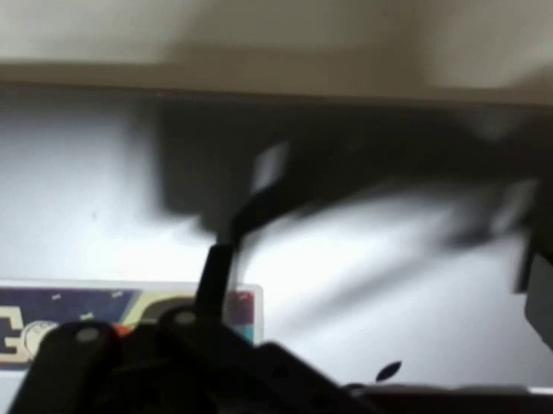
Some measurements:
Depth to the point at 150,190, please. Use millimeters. Its depth is about 162 millimeters.
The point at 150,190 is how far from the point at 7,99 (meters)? I get 0.045 meters.
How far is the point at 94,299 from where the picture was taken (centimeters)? Roughly 17.7 centimeters.
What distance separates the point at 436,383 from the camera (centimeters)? The point at 436,383 sits about 19.1 centimeters away.
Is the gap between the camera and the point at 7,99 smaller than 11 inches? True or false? true
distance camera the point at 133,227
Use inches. Approximately 6.6 inches.
